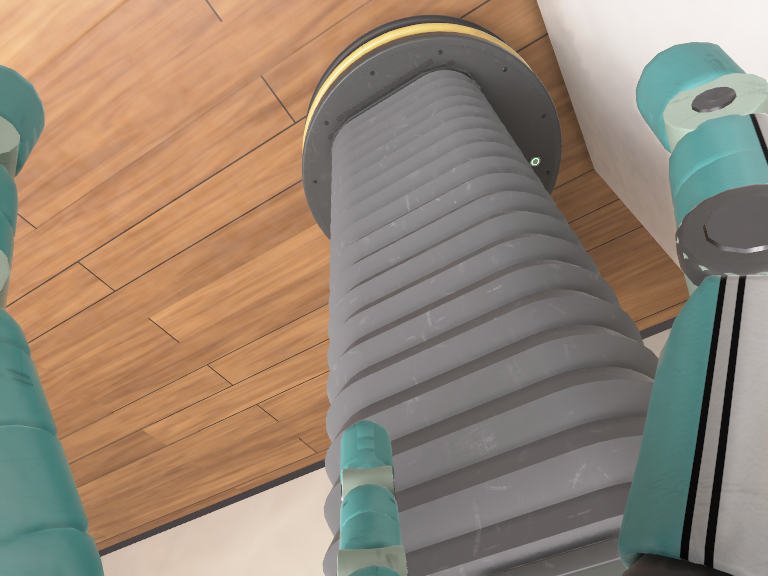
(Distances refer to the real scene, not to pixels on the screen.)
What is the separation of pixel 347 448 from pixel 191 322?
1.55 metres

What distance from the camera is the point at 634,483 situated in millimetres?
59

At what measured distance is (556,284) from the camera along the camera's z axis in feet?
1.47

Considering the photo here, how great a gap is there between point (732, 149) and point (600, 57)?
35.85 inches

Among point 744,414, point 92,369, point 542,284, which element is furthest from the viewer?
point 92,369

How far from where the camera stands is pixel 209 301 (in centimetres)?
156.1

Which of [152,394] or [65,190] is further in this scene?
[152,394]

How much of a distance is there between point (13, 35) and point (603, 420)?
1.33 m

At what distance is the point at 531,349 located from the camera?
39.1cm

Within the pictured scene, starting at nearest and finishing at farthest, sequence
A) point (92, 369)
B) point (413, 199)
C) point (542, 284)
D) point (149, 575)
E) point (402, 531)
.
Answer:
point (402, 531)
point (542, 284)
point (413, 199)
point (92, 369)
point (149, 575)

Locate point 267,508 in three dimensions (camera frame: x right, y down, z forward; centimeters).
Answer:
(-50.1, 94.8, 219.0)

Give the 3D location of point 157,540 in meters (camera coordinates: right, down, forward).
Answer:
(-1.073, 1.196, 2.413)

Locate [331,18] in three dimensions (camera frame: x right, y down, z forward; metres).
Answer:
(-0.113, -0.578, 1.092)

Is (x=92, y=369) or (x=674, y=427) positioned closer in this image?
(x=674, y=427)

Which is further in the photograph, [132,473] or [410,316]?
[132,473]

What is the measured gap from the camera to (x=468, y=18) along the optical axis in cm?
111.1

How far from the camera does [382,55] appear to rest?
0.91m

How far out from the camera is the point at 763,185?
71 mm

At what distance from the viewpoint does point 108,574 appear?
2.43 meters

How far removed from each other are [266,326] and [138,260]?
1.394 feet

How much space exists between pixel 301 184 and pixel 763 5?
1065 millimetres

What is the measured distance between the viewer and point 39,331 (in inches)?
62.59

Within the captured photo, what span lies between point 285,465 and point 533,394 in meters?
1.98
